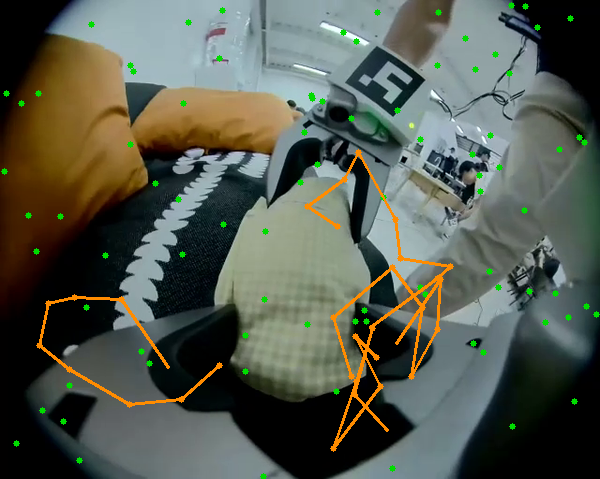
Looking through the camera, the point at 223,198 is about 17.4 cm away.
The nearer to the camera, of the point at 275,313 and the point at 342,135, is the point at 275,313.
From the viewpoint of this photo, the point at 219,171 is 21.7 cm away.
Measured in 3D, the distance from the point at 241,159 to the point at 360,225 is 31.6 cm.
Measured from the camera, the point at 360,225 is 12.2 cm away.
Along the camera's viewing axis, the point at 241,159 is 29.8 cm out.
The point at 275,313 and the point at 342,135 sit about 17.0 cm from each other.
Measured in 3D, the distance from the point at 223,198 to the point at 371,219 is 18.1 cm.
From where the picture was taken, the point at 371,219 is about 12.2 cm away.
